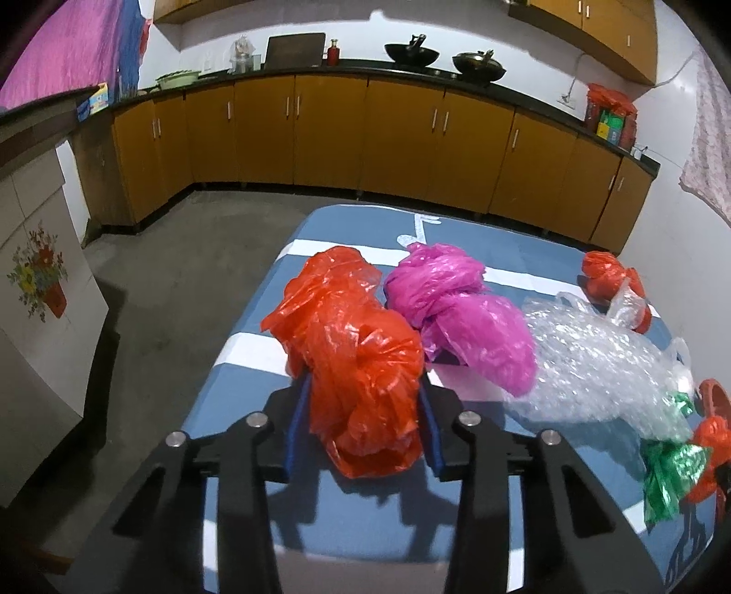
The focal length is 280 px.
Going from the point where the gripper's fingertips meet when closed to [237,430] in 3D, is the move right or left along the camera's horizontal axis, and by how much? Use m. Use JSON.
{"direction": "left", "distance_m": 0.036}

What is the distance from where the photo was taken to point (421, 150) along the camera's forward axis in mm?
1289

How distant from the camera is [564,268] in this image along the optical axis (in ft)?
0.993

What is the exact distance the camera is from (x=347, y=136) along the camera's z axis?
4.217 feet

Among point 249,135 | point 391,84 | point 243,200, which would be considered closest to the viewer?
point 391,84

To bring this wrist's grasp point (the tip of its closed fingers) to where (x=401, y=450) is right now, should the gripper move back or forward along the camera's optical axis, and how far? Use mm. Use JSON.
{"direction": "back", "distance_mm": 27}

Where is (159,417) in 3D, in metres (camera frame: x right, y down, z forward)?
(-0.574, 0.333, 0.577)

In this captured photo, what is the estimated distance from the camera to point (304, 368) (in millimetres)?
106

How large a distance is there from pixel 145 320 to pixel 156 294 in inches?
5.50

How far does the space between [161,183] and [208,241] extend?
62.7 centimetres

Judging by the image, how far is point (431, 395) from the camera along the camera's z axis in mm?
91

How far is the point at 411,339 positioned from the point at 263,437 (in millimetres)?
64

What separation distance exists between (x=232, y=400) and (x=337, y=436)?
86 mm

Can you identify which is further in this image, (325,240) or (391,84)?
(391,84)

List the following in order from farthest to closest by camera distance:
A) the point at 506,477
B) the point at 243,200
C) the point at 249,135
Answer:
the point at 243,200 → the point at 249,135 → the point at 506,477

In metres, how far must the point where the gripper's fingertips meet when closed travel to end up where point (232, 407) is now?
0.088

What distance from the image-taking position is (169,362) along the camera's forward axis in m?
0.712

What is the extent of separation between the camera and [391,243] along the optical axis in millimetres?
295

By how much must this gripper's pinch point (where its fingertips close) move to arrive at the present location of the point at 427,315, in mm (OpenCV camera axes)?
(39, -24, 41)

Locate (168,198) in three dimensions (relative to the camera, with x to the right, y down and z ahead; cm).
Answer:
(-121.5, -61.9, 134.9)

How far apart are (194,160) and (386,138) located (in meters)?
1.231

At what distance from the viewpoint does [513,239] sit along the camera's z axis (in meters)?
0.337

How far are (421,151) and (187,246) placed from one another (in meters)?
1.263

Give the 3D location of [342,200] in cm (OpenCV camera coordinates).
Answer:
(-12.7, -56.9, 155.2)

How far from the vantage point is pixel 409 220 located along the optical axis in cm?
33.9

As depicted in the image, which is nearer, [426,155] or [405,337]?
[405,337]

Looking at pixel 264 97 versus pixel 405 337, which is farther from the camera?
pixel 264 97
